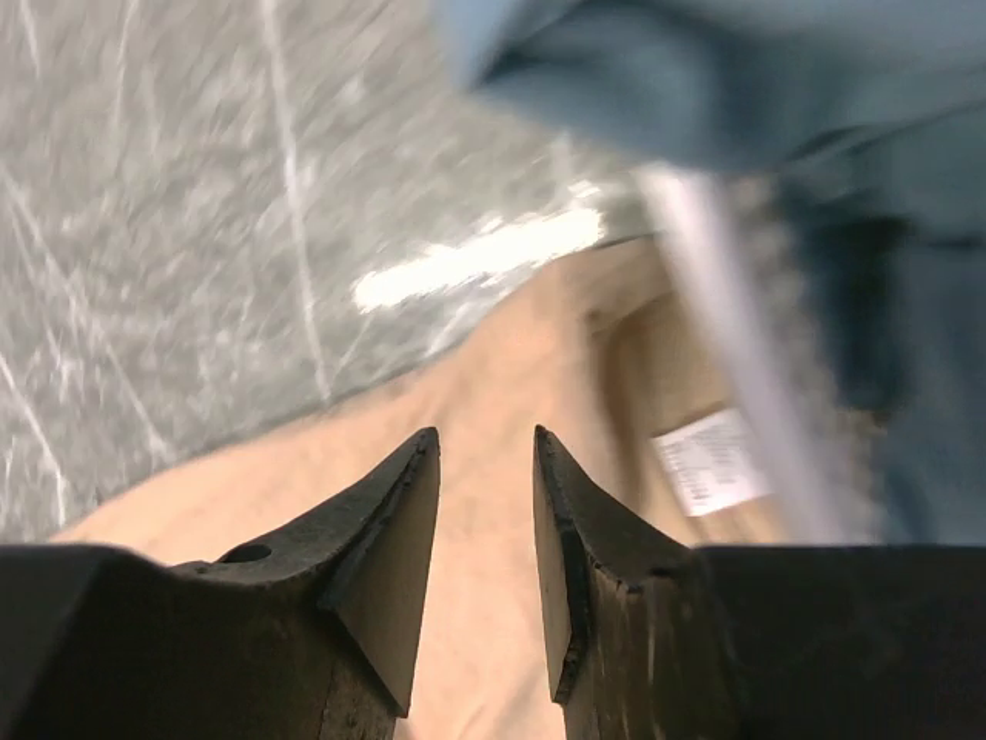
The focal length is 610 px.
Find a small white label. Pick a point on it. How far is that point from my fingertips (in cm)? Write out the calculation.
Where the fingertips would meet: at (483, 442), depth ≈ 14.9 cm
Small white label: at (706, 458), depth ≈ 20.9 cm
Ahead = object depth − fingertip depth = 20.9 − 14.9 = 6.0 cm
Right of the fingertips ≈ 7.5 cm
Down from the fingertips ≈ 1.3 cm
Total distance = √(ahead² + right² + down²) = √(6.0² + 7.5² + 1.3²) = 9.7 cm
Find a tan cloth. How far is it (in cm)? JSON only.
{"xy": [590, 355], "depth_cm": 21.6}
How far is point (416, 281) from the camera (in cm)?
23.7
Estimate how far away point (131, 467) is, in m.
0.351
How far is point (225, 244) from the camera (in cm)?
27.2
